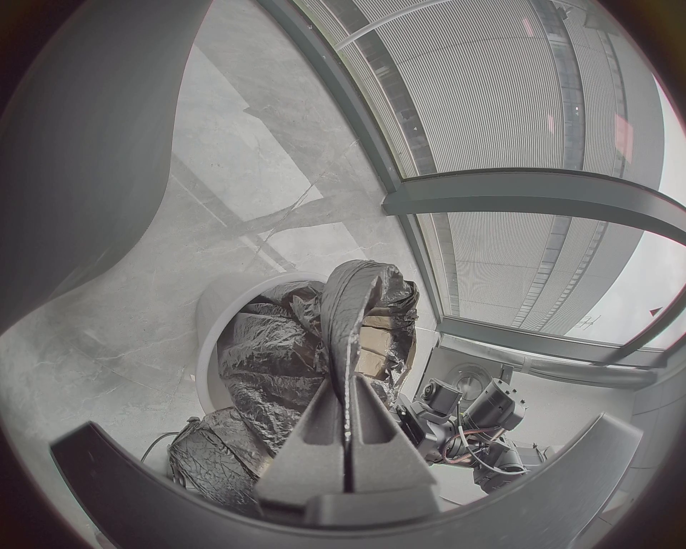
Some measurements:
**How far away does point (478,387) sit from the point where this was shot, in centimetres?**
130.4 cm

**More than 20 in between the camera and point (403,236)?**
yes

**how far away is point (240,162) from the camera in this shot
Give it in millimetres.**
335 mm

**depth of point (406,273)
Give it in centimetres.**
98.8 cm

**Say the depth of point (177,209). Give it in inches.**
10.3 in

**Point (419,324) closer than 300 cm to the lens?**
yes

